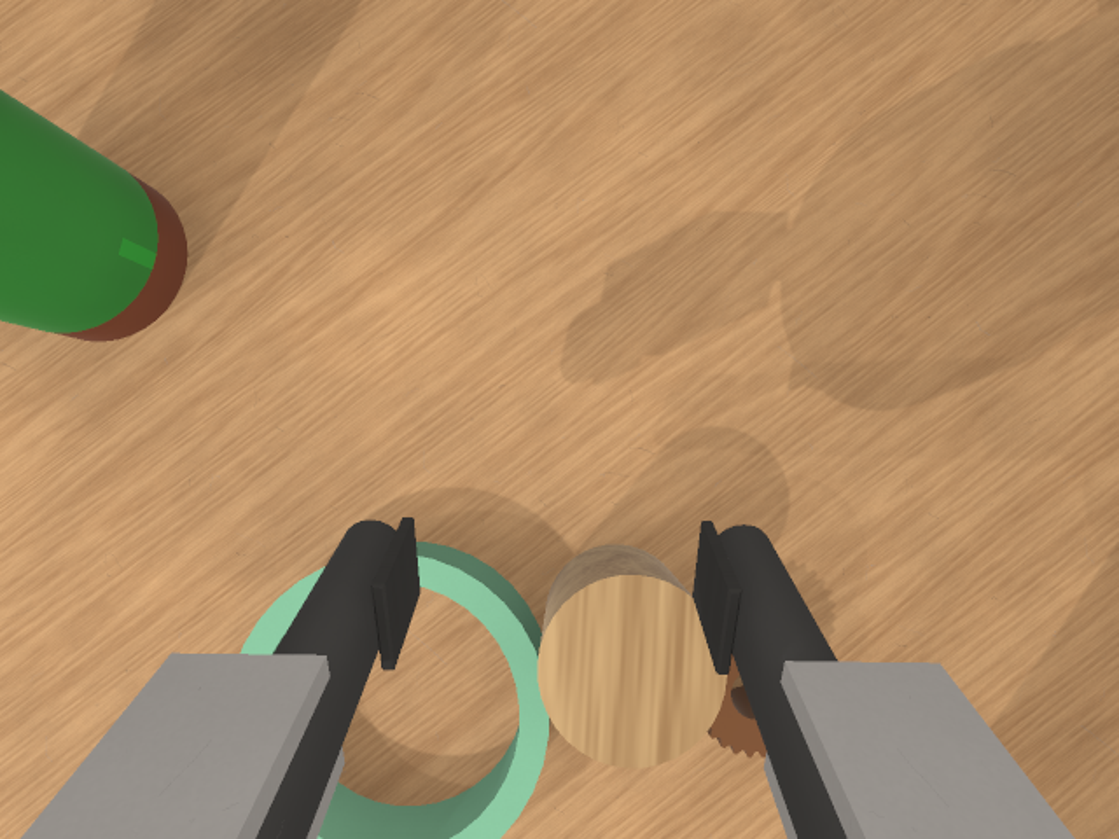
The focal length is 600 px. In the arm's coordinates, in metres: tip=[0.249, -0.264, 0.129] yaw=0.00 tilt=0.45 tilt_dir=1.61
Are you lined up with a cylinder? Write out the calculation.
Cylinder: at (626, 659)
Going straight down, the gripper lands at: (561, 520)
Gap right in the picture ≈ 0.017 m
Gap up in the picture ≈ -0.028 m
Picture right, in the arm's axes = (cos(yaw), sin(yaw)) = (cos(0.00), sin(0.00)) = (1.000, 0.000)
Picture up, in the arm's axes = (-sin(yaw), cos(yaw)) = (0.000, 1.000)
Move = gap right × picture right + gap up × picture up = 0.017 × (1.000, 0.000) + (-0.028) × (0.000, 1.000) = (0.017, -0.028) m
Target = tip + move = (0.249, -0.264) + (0.017, -0.028) = (0.266, -0.292) m
Length of the move = √(0.017² + (-0.028)²) = 0.033 m
Lined up (within 0.02 m)? 0.033 ≥ 0.02, so no
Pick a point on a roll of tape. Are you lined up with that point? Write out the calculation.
Roll of tape: at (499, 785)
Going straight down, the gripper lands at: (561, 520)
Gap right in the picture ≈ -0.017 m
Gap up in the picture ≈ -0.074 m
Picture right, in the arm's axes = (cos(yaw), sin(yaw)) = (cos(0.00), sin(0.00)) = (1.000, 0.000)
Picture up, in the arm's axes = (-sin(yaw), cos(yaw)) = (0.000, 1.000)
Move = gap right × picture right + gap up × picture up = -0.017 × (1.000, 0.000) + (-0.074) × (0.000, 1.000) = (-0.017, -0.074) m
Target = tip + move = (0.249, -0.264) + (-0.017, -0.074) = (0.232, -0.338) m
Length of the move = √((-0.017)² + (-0.074)²) = 0.076 m
Lined up (within 0.02 m)? 0.076 ≥ 0.02, so no
